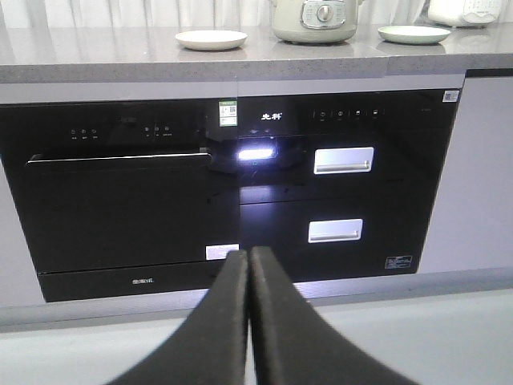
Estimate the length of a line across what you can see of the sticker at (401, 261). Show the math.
Actual size: about 8.5 cm
Opposite edges: (385, 263), (411, 261)
Size in pixels = sqrt((411 - 385)^2 + (263 - 261)^2) = 26 px
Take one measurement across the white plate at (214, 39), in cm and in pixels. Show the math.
Actual size: about 16.8 cm
Opposite edges: (179, 41), (244, 39)
Size in pixels = sqrt((244 - 179)^2 + (41 - 39)^2) = 65 px
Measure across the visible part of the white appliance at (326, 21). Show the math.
Actual size: about 22.7 cm
Opposite edges: (272, 21), (357, 21)
Size in pixels = 357 - 272 = 85 px
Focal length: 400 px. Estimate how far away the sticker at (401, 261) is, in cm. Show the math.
Distance = focal length * actual size / size in pixels = 400 * 8.5 / 26 = 130.8 cm
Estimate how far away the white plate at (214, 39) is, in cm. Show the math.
Distance = focal length * actual size / size in pixels = 400 * 16.8 / 65 = 103.4 cm
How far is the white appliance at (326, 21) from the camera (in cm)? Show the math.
Distance = focal length * actual size / size in pixels = 400 * 22.7 / 85 = 106.8 cm
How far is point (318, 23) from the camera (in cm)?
103.7
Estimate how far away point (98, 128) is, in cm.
97.0
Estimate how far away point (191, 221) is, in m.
1.124
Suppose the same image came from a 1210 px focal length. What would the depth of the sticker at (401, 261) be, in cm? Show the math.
Distance = focal length * actual size / size in pixels = 1210 * 8.5 / 26 = 395.6 cm
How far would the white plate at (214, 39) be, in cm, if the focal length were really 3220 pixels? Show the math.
Distance = focal length * actual size / size in pixels = 3220 * 16.8 / 65 = 832.2 cm
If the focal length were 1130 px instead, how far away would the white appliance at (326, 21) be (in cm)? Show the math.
Distance = focal length * actual size / size in pixels = 1130 * 22.7 / 85 = 301.8 cm
